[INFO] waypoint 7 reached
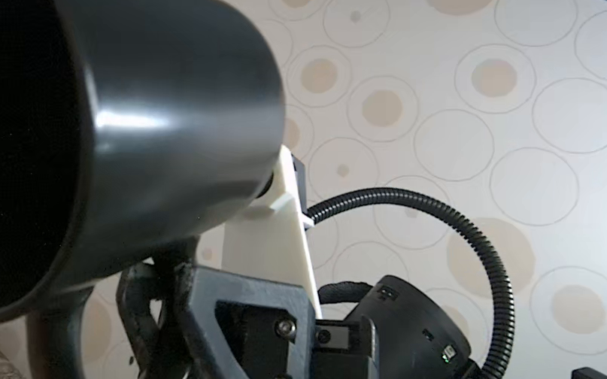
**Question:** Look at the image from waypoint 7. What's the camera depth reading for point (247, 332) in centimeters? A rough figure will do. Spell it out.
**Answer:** Twenty centimetres.

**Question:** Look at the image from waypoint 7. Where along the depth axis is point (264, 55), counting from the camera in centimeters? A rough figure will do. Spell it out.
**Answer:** Fifteen centimetres.

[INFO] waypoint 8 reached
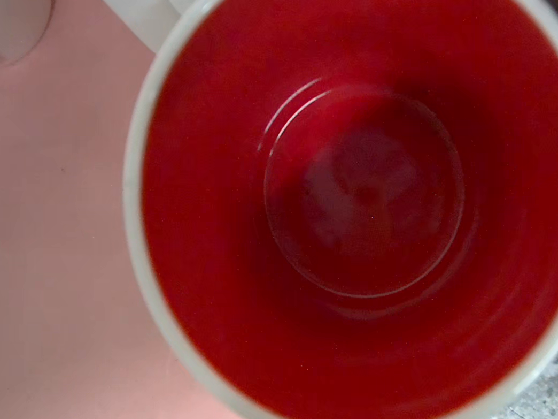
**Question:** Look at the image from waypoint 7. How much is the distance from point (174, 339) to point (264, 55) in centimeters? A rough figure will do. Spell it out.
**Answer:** Nine centimetres.

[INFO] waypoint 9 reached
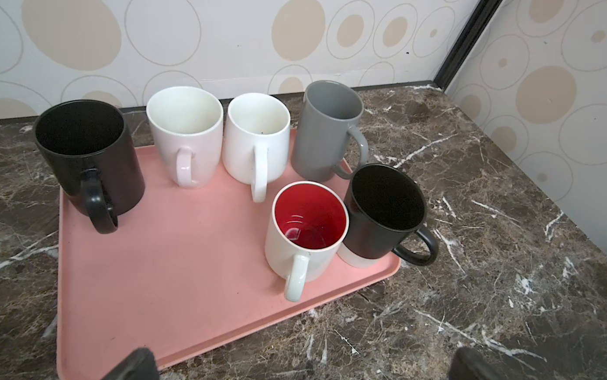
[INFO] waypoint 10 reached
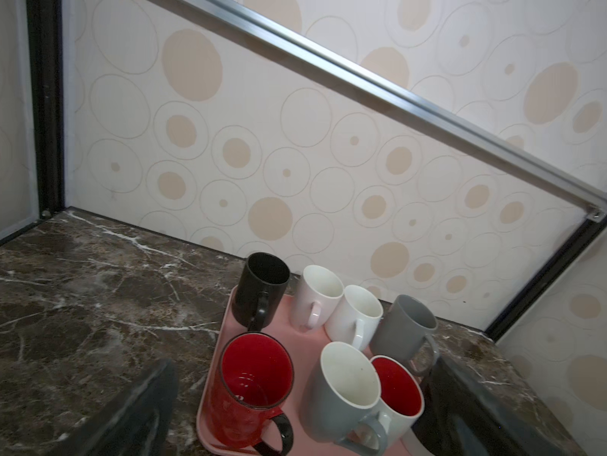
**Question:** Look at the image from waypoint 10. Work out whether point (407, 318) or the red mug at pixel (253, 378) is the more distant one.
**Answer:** Point (407, 318).

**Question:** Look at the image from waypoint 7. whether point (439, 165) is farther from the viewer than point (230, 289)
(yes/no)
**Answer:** Yes.

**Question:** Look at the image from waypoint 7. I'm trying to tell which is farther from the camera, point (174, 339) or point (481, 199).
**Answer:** Point (481, 199).

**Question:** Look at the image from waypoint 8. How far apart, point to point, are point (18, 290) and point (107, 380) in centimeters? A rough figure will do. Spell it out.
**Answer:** Five centimetres.

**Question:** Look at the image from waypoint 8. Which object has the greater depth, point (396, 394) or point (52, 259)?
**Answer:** Point (52, 259).

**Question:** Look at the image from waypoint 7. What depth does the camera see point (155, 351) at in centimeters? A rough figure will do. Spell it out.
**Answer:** Sixteen centimetres.

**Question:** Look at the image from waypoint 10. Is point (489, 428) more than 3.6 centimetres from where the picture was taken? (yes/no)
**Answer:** Yes.

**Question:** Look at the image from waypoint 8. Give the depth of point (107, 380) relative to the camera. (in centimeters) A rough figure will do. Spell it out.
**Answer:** Seventeen centimetres.

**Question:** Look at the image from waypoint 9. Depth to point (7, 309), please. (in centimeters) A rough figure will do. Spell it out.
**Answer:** Twenty-seven centimetres.

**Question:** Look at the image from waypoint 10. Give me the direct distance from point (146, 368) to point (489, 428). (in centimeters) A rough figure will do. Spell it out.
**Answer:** Thirty-eight centimetres.

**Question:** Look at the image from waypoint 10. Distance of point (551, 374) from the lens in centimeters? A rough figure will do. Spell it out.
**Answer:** Sixty-five centimetres.

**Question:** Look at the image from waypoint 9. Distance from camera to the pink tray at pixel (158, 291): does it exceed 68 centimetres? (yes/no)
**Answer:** No.

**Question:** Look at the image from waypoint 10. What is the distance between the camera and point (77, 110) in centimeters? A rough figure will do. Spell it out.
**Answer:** Forty-eight centimetres.

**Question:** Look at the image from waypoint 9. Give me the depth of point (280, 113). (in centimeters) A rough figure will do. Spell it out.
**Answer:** Forty centimetres.

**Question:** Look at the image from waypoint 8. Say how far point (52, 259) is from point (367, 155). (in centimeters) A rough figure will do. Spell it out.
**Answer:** Fourteen centimetres.

